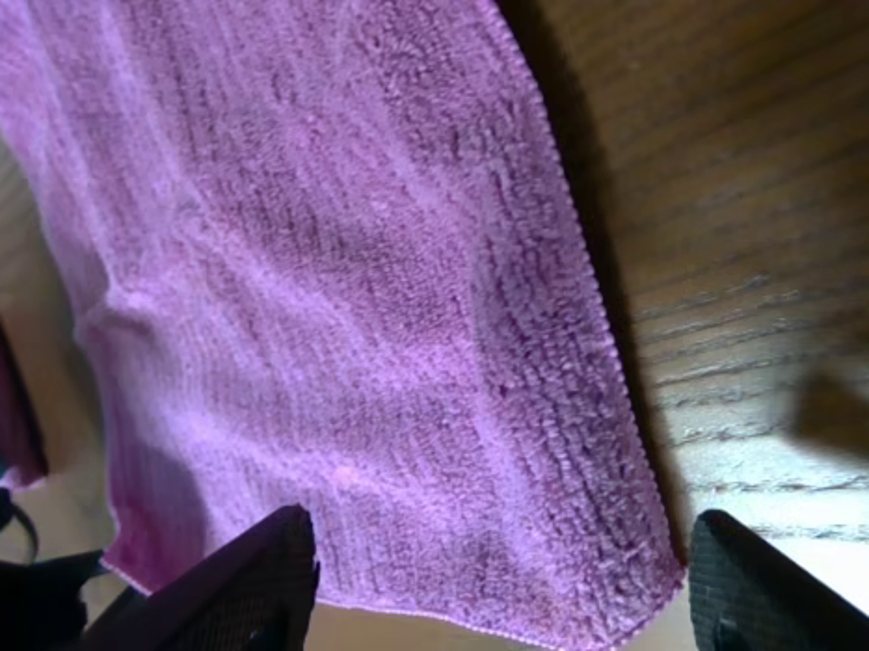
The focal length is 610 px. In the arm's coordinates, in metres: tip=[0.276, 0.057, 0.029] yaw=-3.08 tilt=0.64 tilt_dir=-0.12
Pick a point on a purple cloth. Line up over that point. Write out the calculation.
Purple cloth: pixel (287, 155)
Where the gripper would land: (583, 477)
Offset right in the picture: about -0.104 m
Offset up in the picture: about 0.056 m
Picture right, in the arm's axes = (cos(yaw), sin(yaw)) = (cos(-3.08), sin(-3.08)) = (-0.998, -0.062)
Picture up, in the arm's axes = (-sin(yaw), cos(yaw)) = (0.062, -0.998)
Move = offset right * picture right + offset up * picture up = -0.104 * (-0.998, -0.062) + 0.056 * (0.062, -0.998) = (0.107, -0.049) m
New position = tip + move = (0.276, 0.057) + (0.107, -0.049) = (0.383, 0.008) m
Distance to move = sqrt(0.107^2 + (-0.049)^2) = 0.118 m
Lined up before moving (within 0.02 m)? 0.118 >= 0.02, so no
